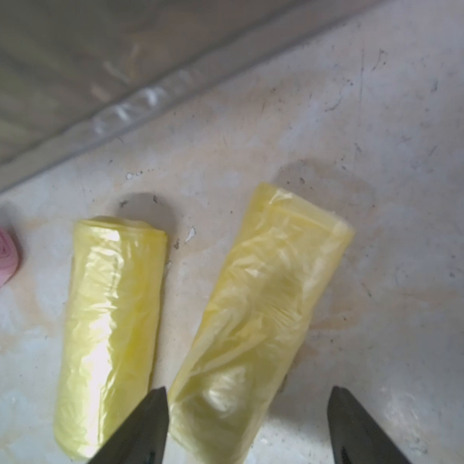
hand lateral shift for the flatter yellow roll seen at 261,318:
right 0.3 centimeters
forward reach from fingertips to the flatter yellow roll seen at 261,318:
0.9 centimeters
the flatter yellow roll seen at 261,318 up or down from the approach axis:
up
